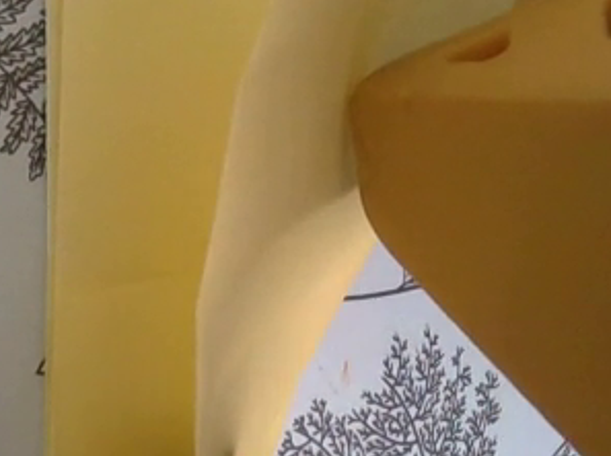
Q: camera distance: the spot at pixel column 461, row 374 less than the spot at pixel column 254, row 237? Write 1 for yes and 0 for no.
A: 0
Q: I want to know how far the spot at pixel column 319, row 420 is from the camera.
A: 0.108 m
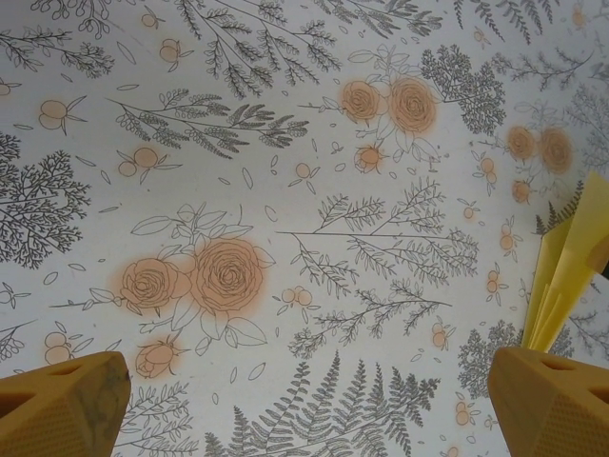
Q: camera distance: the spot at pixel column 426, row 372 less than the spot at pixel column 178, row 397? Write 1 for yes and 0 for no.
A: 0
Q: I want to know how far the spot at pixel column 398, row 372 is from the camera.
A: 0.248 m
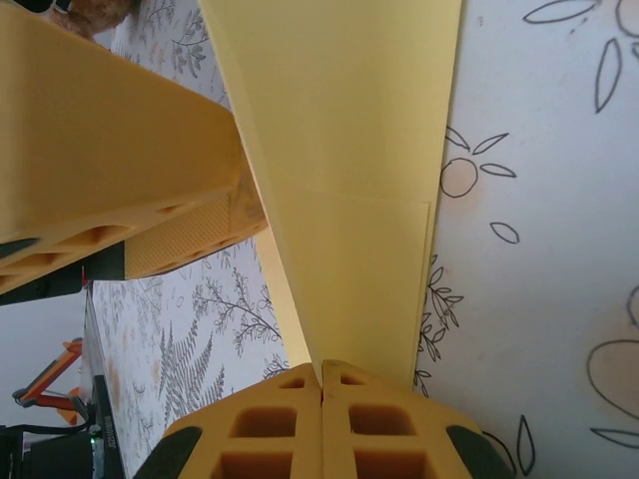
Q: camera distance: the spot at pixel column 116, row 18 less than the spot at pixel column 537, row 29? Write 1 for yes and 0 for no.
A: 0
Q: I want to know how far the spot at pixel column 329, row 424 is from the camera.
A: 0.064 m
